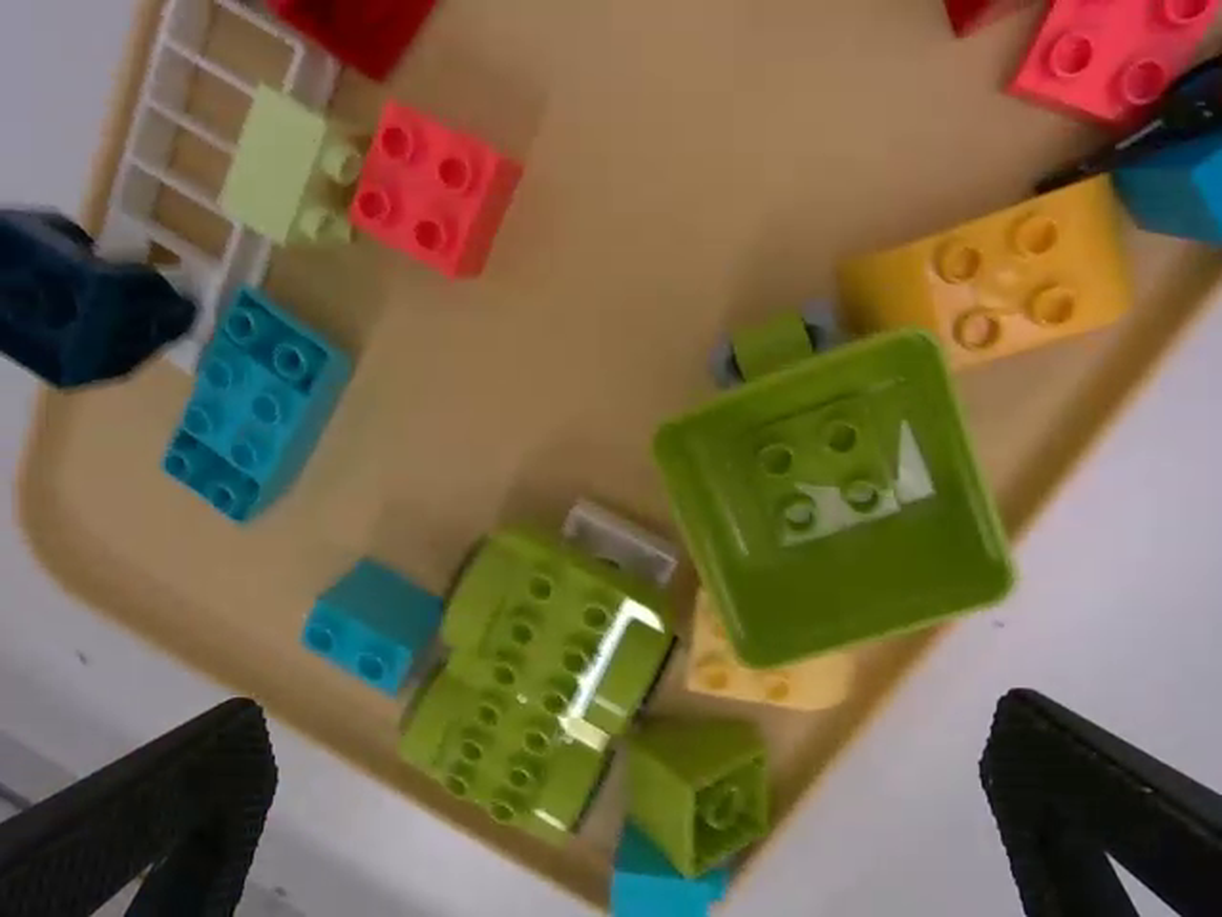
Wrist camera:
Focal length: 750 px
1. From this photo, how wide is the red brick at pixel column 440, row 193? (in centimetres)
Approximately 3.6 centimetres.
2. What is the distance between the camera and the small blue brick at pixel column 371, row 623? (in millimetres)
It's about 215 millimetres away.
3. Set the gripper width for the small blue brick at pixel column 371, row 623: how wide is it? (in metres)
Best guess: 0.035 metres.
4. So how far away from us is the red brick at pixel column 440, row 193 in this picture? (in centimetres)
Somewhere near 18.6 centimetres.
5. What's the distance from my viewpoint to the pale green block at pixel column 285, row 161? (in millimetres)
It's roughly 180 millimetres from the lens.
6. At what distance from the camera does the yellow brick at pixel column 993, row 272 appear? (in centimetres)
Approximately 16.9 centimetres.
